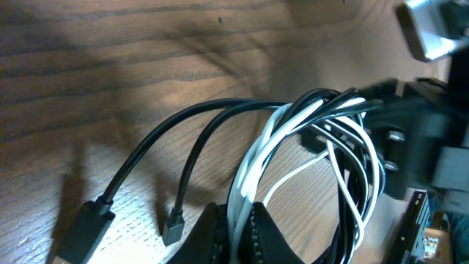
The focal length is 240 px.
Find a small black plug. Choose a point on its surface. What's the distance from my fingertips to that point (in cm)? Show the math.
Where the fingertips would meet: at (233, 216), depth ≈ 9.5 cm
Small black plug: at (174, 222), depth ≈ 14.8 cm
Forward = object depth − fingertip depth = 14.8 − 9.5 = 5.3 cm
Right of the fingertips ≈ -3.7 cm
Down from the fingertips ≈ 2.3 cm
Distance = √(forward² + right² + down²) = √(5.3² + (-3.7)² + 2.3²) = 6.9 cm
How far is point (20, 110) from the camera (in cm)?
10.7
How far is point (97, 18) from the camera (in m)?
0.127
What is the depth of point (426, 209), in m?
0.495
